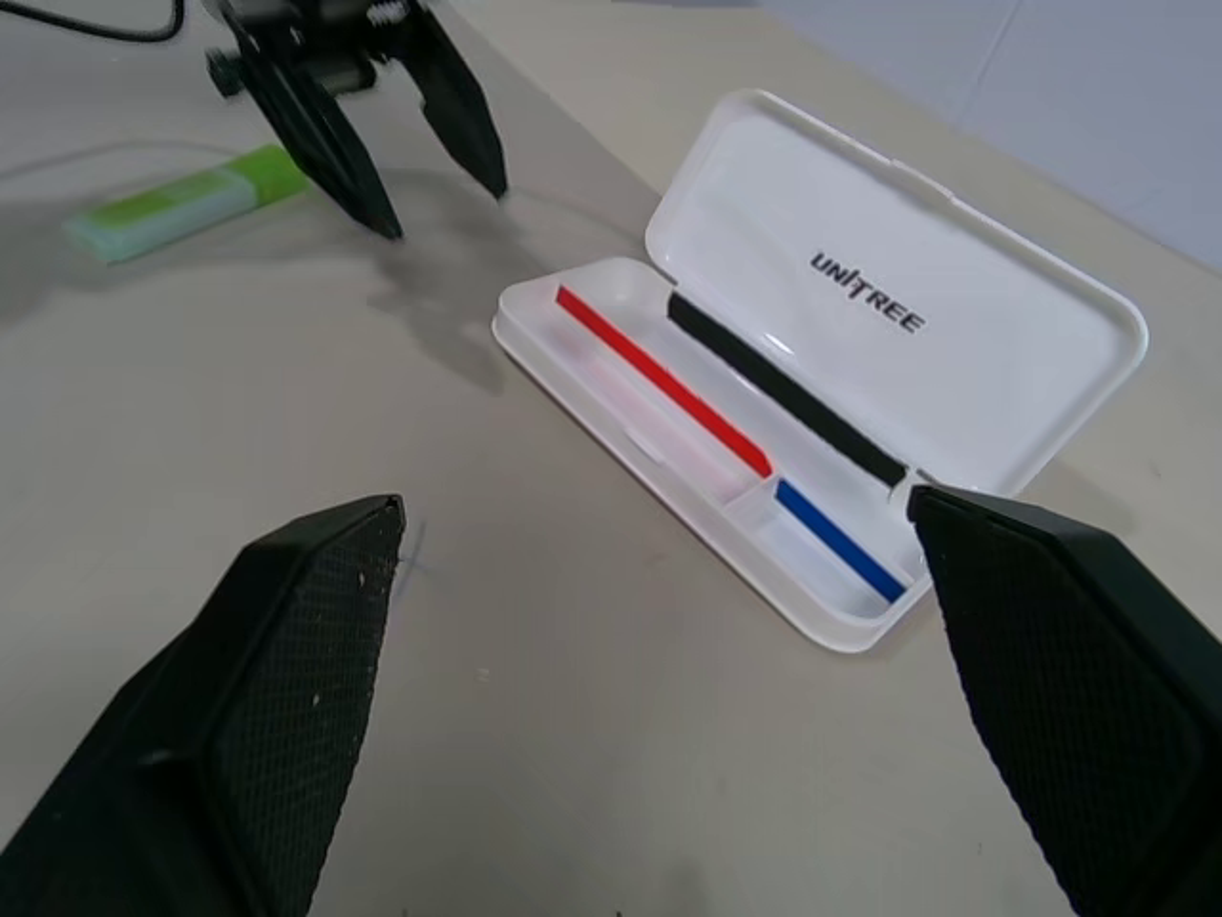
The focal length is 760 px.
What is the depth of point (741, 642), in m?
0.244
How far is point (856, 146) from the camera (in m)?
0.285
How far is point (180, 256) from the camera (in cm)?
31.8
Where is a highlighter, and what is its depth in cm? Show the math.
Location: (182, 209)
Endpoints: (177, 180), (197, 231)
Size in the image = √((197 − 177)² + (231 − 180)²) = 55 px
Physical size ≈ 2.5 cm
Distance = focal length × physical size / size in the image = 760 × 2.5 / 55 = 34.5 cm
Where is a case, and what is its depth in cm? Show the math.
Location: (955, 325)
Endpoints: (661, 501), (949, 192)
Size in the image = √((949 − 661)² + (501 − 192)²) = 422 px
Physical size ≈ 15.0 cm
Distance = focal length × physical size / size in the image = 760 × 15.0 / 422 = 27.0 cm
